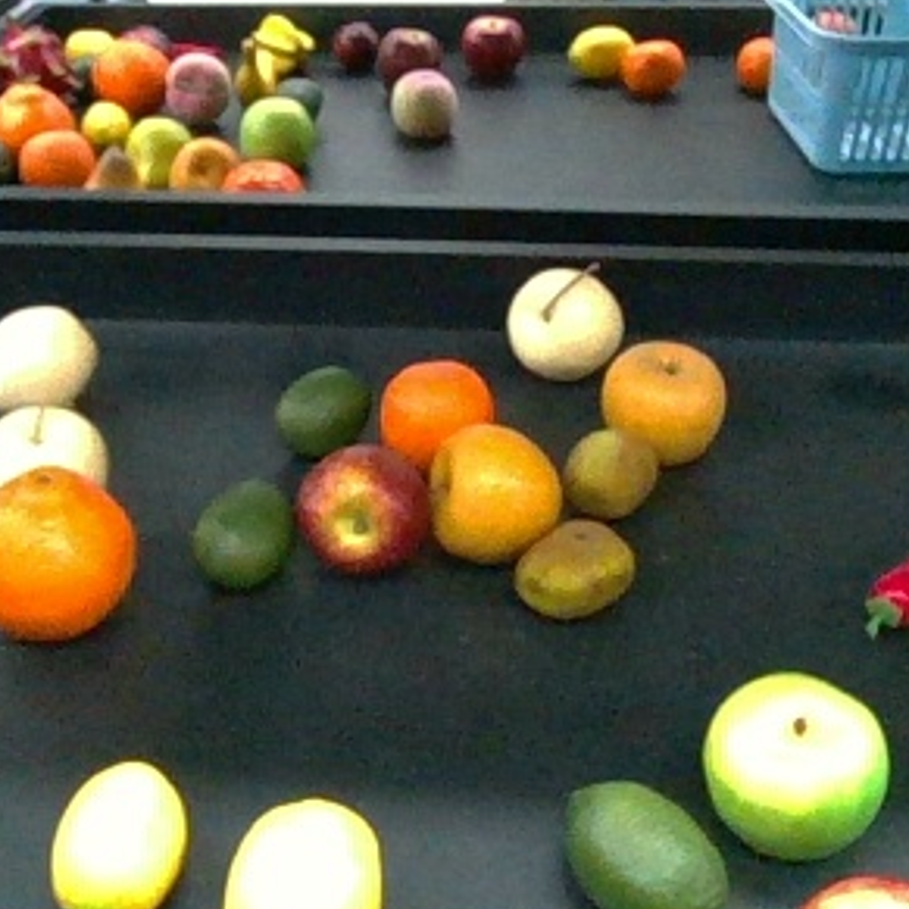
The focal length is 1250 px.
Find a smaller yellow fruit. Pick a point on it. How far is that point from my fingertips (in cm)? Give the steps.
Where the fingertips would meet: pixel (475, 699), depth ≈ 10.0 cm
Smaller yellow fruit: pixel (120, 844), depth ≈ 55.0 cm
Ahead = object depth − fingertip depth = 55.0 − 10.0 = 45.0 cm
Right of the fingertips ≈ -12.2 cm
Down from the fingertips ≈ 16.6 cm
Distance = √(ahead² + right² + down²) = √(45.0² + (-12.2)² + 16.6²) = 49.5 cm
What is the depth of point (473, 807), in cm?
61.4
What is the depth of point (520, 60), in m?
1.56
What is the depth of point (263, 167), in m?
1.22
